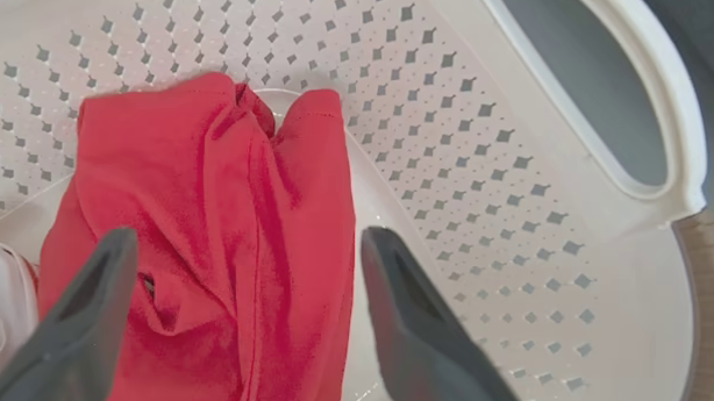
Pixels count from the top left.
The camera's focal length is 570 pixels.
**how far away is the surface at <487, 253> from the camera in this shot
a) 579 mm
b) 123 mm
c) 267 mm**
c

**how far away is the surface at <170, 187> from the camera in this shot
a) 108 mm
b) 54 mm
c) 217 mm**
c

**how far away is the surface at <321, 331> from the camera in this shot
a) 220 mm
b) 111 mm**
a

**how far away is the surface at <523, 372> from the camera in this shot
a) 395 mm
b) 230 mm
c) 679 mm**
b

